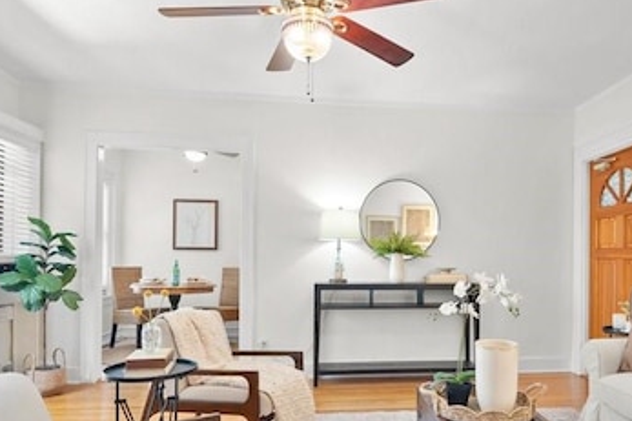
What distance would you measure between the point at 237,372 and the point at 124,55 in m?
2.64

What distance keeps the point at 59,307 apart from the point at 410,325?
3167mm

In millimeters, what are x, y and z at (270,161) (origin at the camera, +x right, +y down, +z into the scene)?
(-390, -436, 5117)

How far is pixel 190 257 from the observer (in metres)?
7.72

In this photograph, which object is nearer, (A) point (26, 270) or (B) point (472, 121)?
(A) point (26, 270)

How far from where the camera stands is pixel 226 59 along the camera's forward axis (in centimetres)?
421

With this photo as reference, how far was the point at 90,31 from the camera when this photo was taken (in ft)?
12.6

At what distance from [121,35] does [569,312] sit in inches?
177

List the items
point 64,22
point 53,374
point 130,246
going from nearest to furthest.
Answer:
point 64,22, point 53,374, point 130,246

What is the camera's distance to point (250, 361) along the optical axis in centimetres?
339

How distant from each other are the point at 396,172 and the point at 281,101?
49.4 inches

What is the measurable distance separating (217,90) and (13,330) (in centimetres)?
261

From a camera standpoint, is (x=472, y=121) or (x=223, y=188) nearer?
(x=472, y=121)

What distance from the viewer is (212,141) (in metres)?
5.10

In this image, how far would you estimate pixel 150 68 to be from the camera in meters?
4.50

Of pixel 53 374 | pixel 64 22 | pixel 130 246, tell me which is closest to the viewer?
pixel 64 22

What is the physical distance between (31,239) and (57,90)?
4.33 ft

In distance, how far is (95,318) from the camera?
497 cm

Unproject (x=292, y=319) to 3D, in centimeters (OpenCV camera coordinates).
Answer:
(-20, 104, 501)

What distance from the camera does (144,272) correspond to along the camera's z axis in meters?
7.68

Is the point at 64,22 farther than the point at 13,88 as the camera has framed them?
No

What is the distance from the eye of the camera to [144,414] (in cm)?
273

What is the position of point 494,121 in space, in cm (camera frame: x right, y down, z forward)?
(178, -87, 520)
